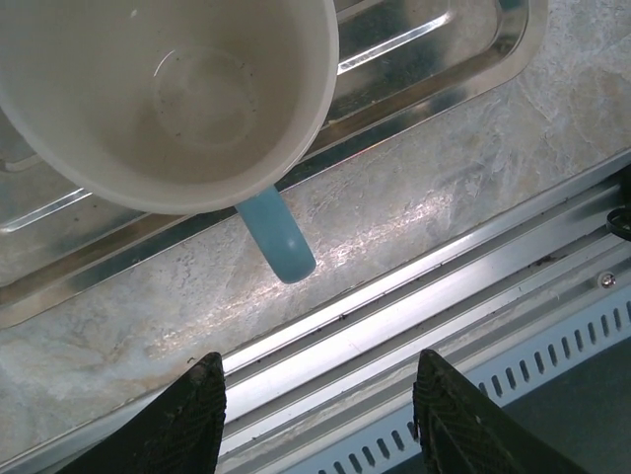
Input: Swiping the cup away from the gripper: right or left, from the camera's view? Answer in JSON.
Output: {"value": "left"}
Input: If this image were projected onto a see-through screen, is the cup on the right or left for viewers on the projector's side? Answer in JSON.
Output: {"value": "left"}
